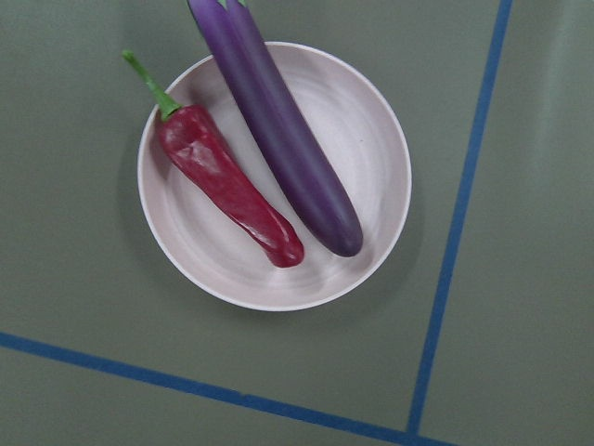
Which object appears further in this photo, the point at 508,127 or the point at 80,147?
the point at 508,127

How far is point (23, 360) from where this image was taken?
0.32m

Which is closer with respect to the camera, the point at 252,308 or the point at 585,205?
the point at 252,308

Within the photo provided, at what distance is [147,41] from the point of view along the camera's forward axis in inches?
13.51

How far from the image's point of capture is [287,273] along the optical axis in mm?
327

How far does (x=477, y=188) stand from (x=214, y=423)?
278 mm

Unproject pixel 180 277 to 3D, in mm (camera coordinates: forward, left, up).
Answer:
(331, 90, -40)

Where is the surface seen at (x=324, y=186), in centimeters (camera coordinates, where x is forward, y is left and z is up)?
(30.2, -1.9, 2.7)

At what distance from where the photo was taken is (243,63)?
0.29 metres

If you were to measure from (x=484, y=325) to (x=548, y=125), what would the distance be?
0.18 m

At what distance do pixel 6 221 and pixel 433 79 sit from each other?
0.36 meters

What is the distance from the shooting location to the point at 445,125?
0.35 metres

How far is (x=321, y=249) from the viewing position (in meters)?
0.33

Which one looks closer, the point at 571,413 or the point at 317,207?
the point at 317,207

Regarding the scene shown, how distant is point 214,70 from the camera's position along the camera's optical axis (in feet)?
1.06

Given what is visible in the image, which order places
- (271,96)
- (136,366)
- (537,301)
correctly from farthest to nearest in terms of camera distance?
(537,301) → (136,366) → (271,96)

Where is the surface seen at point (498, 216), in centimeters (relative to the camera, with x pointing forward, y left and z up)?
(35.2, -16.5, 0.7)

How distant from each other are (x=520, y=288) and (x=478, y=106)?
0.503ft

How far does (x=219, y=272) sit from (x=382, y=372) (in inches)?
5.85

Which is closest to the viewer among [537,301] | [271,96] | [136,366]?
[271,96]

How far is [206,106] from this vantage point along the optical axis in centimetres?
32.9

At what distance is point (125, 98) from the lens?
1.110ft

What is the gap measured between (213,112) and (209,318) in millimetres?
158
